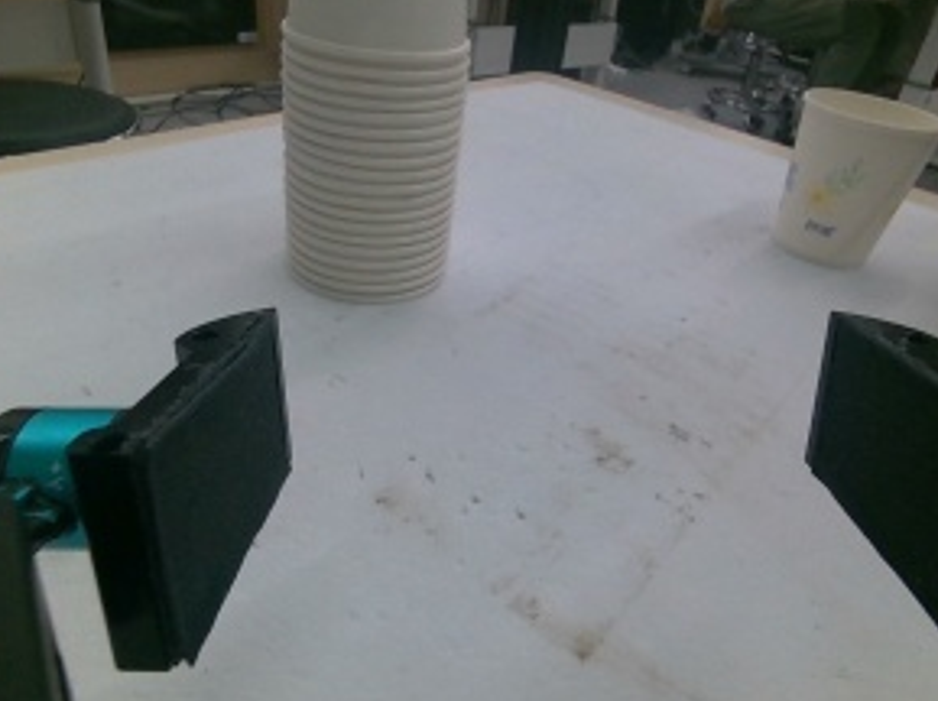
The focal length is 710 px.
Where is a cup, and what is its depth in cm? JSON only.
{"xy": [868, 141], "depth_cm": 34.5}
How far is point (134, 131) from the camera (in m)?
1.063
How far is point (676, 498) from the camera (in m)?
0.223
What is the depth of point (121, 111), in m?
1.066
